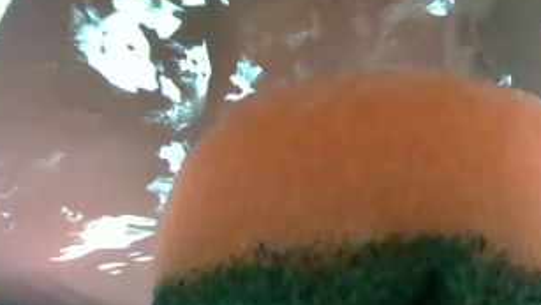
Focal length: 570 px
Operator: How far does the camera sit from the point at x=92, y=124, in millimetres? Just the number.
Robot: 156
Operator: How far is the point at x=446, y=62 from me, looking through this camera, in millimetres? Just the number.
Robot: 129
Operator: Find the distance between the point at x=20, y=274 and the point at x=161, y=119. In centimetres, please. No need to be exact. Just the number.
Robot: 8
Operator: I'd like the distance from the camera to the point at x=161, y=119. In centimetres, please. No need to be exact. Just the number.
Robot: 15
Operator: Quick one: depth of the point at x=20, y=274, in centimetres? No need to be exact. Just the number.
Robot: 20
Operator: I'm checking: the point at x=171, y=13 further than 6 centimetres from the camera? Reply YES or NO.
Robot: YES
